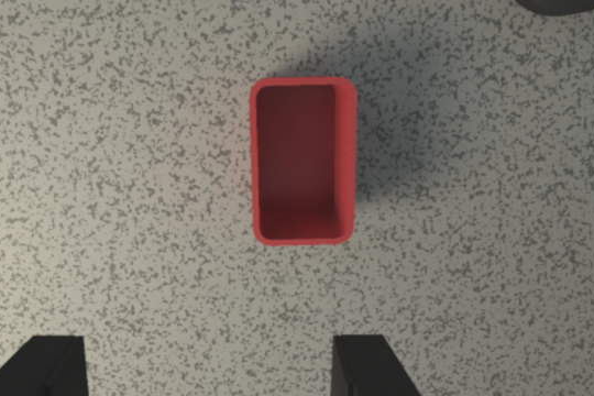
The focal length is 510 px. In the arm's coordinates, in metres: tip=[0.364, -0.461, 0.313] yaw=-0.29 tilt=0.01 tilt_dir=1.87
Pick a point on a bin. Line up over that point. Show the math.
Bin: pixel (303, 160)
Spot straight below the gripper: (245, 165)
Error right in the image ≈ 0.040 m
Error up in the image ≈ 0.005 m
Image right, in the arm's axes = (cos(yaw), sin(yaw)) = (cos(-0.29), sin(-0.29)) = (0.958, -0.286)
Image up, in the arm's axes = (-sin(yaw), cos(yaw)) = (0.286, 0.958)
Move = error right × image right + error up × image up = 0.040 × (0.958, -0.286) + 0.005 × (0.286, 0.958) = (0.040, -0.007) m
Goal = tip + move = (0.364, -0.461) + (0.040, -0.007) = (0.404, -0.468) m
Distance to move = √(0.040² + (-0.007)²) = 0.041 m
Lined up before moving (within 0.02 m)? 0.041 ≥ 0.02, so no
